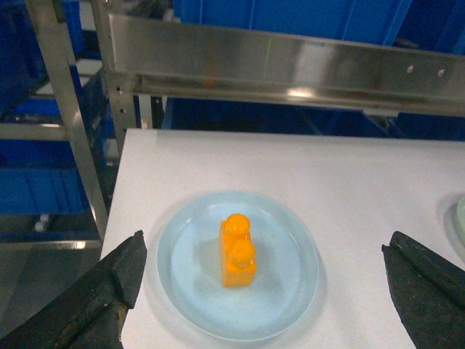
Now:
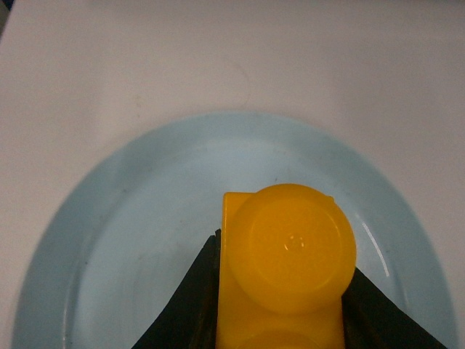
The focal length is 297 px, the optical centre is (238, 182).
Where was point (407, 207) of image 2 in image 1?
[306, 230]
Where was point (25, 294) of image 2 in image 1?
[160, 258]
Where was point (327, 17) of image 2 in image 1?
[273, 153]
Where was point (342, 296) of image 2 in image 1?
on the gripper
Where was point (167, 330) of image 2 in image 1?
on the gripper
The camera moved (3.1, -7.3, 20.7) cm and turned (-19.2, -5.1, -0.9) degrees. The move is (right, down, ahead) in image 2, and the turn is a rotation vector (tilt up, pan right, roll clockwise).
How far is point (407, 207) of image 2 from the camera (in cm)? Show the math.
Match in image 1: (306, 230)
Lens distortion: small
Corrected for the turn = (306, 230) rotated by (19.2, 5.1, 0.9) degrees = (335, 131)
Disparity in y = 131 - 207 = -76 px
Pixels from centre = 131 - 182 = -51 px
Depth = (focal length · move down - pixels from centre · move ahead) / disparity = (297 · (-7.3) - (-51) · 20.7) / (-76) = (-2168.1 - (-1055.7)) / (-76) = -1112.4 / (-76) = 14.6 cm
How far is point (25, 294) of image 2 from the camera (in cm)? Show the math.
Match in image 1: (160, 258)
Lens distortion: small
Corrected for the turn = (160, 258) rotated by (19.2, 5.1, 0.9) degrees = (189, 155)
Disparity in x = 189 - 25 = 164 px
Pixels from centre = 189 - 238 = -49 px
Depth = (focal length · move right - pixels from centre · move ahead) / disparity = (297 · 3.1 - (-49) · 20.7) / 164 = (920.7 - (-1014.3)) / 164 = 1935 / 164 = 11.8 cm
